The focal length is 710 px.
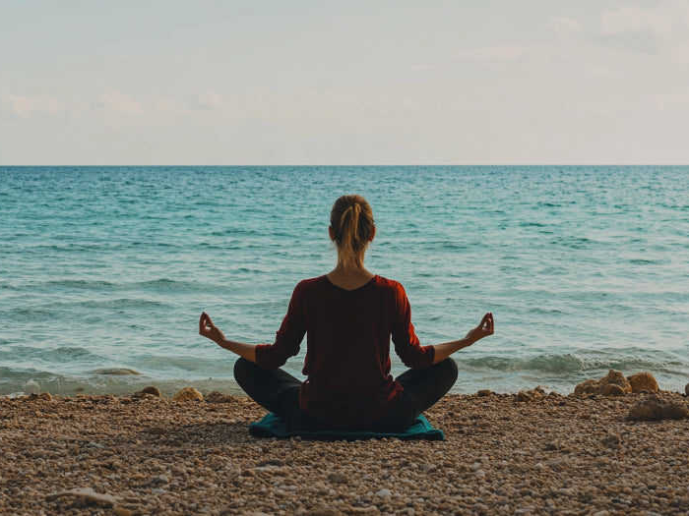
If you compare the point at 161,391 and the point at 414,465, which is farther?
the point at 161,391

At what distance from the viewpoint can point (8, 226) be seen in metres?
24.8

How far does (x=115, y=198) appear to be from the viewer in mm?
40081

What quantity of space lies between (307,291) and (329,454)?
0.97 meters

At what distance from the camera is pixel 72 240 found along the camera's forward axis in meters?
21.0

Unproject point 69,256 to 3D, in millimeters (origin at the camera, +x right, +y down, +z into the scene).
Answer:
(-6839, -49, 17695)

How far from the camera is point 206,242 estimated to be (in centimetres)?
2081

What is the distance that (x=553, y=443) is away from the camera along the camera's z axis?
446 centimetres

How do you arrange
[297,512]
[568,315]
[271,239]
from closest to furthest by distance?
[297,512]
[568,315]
[271,239]

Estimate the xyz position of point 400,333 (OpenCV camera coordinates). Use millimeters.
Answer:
(339, 462, 4349)

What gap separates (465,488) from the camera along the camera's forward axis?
3524 mm

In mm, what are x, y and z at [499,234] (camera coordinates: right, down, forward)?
(4982, -759, 22924)

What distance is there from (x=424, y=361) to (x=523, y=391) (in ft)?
8.69

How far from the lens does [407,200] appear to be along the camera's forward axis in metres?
40.0

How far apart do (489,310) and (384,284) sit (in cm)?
769

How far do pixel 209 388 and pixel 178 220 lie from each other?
20.5 m

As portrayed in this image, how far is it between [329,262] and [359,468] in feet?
43.7

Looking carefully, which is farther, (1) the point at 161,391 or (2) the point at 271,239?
(2) the point at 271,239

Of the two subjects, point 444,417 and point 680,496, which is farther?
point 444,417

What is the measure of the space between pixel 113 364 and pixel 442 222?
19310 millimetres

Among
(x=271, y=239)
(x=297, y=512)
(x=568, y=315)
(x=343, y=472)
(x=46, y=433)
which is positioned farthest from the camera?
(x=271, y=239)

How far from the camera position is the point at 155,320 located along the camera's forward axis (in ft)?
35.4

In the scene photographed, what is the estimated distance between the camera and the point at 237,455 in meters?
4.20
